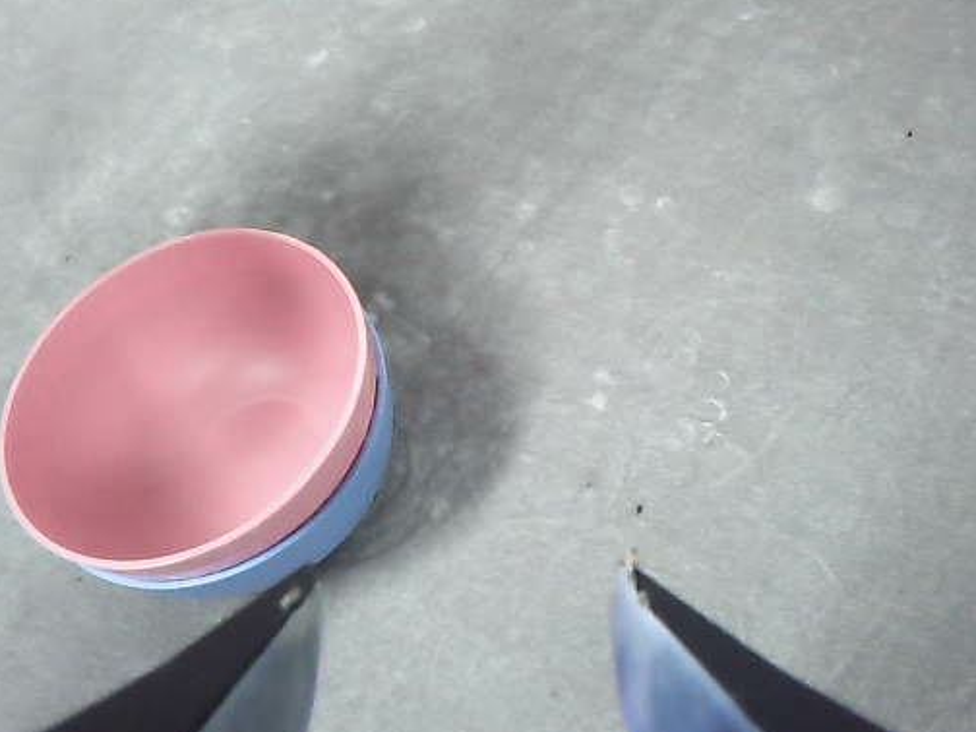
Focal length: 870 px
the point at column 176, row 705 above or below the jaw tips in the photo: below
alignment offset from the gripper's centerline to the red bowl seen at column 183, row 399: left: 13.3 cm / down: 6.8 cm
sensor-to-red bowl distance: 40.8 cm
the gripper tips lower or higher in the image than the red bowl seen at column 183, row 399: lower
